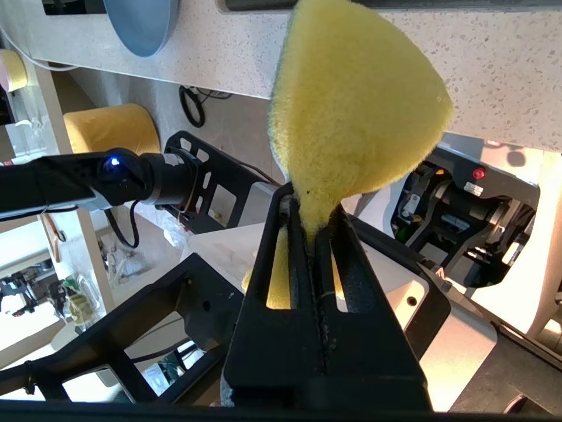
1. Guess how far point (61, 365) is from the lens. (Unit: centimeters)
25.4 cm
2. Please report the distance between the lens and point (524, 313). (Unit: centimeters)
98.0 cm
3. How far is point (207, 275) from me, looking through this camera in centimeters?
30.1 cm
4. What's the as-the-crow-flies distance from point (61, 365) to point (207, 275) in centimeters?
11.7 cm
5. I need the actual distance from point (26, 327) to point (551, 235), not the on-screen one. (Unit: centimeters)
464.8 cm
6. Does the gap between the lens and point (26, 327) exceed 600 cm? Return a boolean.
false
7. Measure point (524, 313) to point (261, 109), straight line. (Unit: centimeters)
124.4 cm
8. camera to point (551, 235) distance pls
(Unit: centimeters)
87.4 cm
